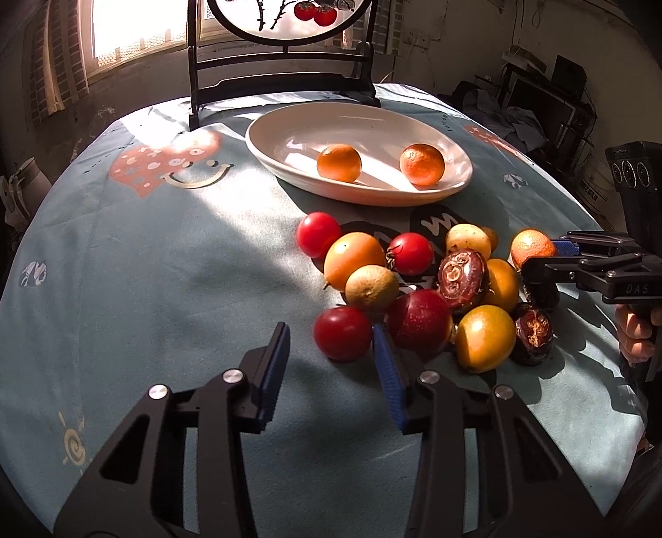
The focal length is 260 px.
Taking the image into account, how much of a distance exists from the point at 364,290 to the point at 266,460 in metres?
0.10

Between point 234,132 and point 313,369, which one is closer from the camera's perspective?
point 313,369

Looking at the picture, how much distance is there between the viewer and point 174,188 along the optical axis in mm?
210

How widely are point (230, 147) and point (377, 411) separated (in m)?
0.31

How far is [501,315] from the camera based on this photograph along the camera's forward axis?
12.1 centimetres

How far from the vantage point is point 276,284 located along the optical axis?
0.16m

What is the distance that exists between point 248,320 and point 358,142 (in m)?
0.26

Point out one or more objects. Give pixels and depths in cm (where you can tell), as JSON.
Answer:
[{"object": "red tomato", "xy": [343, 334], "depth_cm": 12.1}, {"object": "dark red plum", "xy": [418, 319], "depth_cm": 11.9}, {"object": "dark wooden stand", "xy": [280, 77], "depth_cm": 37.8}, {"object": "white oval plate", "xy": [263, 144]}]

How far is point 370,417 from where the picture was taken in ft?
0.38

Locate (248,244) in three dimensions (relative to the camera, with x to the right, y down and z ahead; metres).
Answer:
(-0.059, -0.018, 0.178)

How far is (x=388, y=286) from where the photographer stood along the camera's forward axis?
0.405 ft

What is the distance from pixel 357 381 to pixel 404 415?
62 millimetres

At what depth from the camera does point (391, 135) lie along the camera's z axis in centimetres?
32.9

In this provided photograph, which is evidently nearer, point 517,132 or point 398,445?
point 398,445

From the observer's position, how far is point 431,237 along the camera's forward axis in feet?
0.67

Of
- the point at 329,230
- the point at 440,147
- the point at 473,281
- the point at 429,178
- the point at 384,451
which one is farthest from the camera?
the point at 440,147

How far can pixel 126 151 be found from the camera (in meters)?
0.25

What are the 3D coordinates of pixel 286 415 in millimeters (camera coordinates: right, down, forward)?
(-22, 73, 111)
